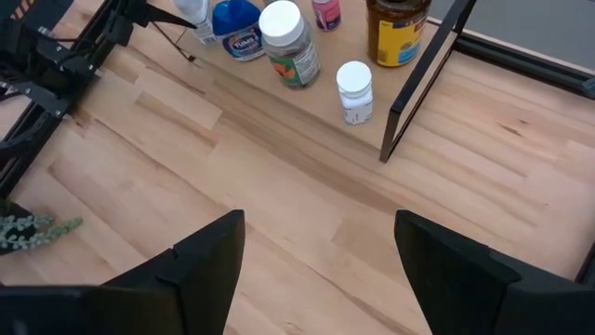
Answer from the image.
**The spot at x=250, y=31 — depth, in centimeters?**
42 centimeters

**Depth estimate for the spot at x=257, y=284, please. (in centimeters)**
44 centimeters

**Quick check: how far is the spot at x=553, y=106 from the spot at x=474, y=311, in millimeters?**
474 millimeters

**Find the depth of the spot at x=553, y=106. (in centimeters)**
41 centimeters

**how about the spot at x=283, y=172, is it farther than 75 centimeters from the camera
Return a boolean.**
false

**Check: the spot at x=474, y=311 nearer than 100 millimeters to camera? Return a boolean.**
true

